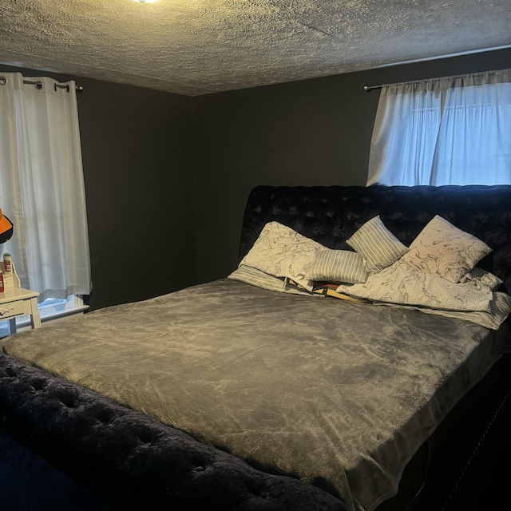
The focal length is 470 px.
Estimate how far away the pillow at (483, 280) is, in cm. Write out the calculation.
Edges: (465, 275), (501, 284)
Real span ≈ 22.3 cm
Span in pixels = √((501 - 465)² + (284 - 275)²) = 37 px
Distance from the camera = focal length · real span / span in pixels = 470 · 22.3 / 37 = 283.3 cm
